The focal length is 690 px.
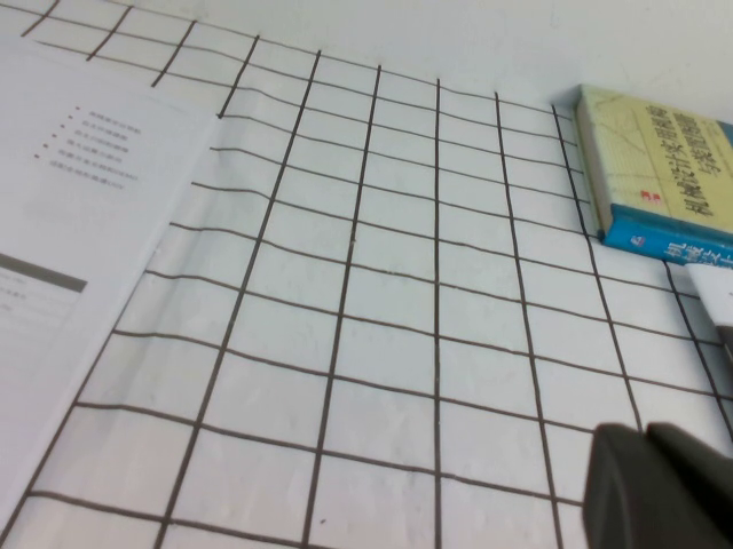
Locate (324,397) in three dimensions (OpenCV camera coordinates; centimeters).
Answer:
(-1.3, 4.8, 29.1)

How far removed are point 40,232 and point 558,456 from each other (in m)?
0.249

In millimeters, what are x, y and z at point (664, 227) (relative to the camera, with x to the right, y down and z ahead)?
(183, -34, 413)

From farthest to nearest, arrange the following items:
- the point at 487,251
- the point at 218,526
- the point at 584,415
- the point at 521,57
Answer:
the point at 521,57 > the point at 487,251 > the point at 584,415 > the point at 218,526

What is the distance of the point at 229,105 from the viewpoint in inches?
17.19

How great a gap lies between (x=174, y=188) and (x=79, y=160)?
0.159 feet

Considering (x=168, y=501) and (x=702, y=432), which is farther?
(x=702, y=432)

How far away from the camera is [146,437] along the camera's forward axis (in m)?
0.257

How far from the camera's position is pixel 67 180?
342 millimetres

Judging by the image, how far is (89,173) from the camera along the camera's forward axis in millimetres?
352

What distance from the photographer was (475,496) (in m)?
0.273

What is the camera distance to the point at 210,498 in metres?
0.247

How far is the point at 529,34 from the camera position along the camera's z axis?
513 millimetres

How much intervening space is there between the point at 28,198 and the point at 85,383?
0.108 metres

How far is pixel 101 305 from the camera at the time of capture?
0.967ft

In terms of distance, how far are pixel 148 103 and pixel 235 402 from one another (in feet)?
0.720

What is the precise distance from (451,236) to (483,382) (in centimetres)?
10.6

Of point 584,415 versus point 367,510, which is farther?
point 584,415

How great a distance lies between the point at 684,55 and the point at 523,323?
11.67 inches

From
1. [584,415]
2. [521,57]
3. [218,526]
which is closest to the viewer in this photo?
[218,526]

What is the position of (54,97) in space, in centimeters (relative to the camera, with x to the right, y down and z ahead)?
(-16.7, -10.3, 38.5)

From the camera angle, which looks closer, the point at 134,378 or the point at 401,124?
the point at 134,378

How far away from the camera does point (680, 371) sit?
35.7cm
